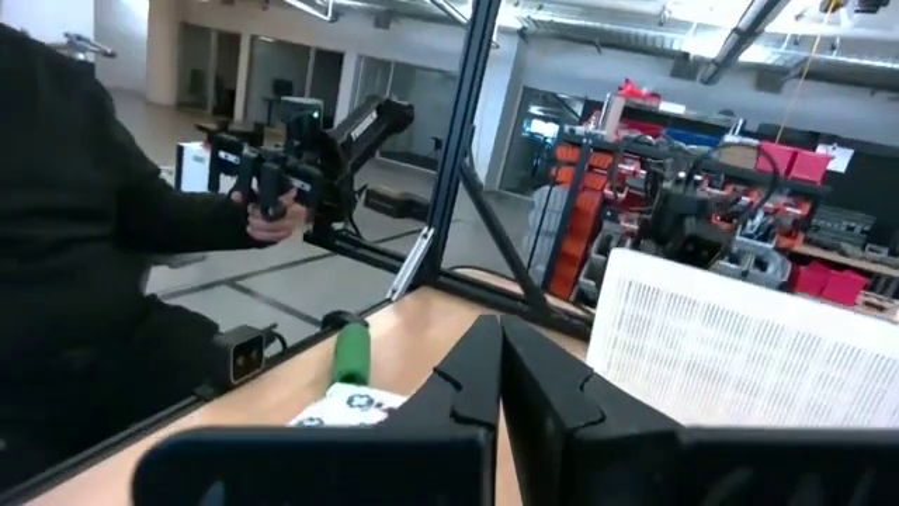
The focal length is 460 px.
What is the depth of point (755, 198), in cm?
194.3
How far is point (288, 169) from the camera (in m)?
0.685
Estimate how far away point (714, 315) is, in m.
0.380
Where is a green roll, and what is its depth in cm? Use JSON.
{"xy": [351, 371], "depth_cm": 46.2}
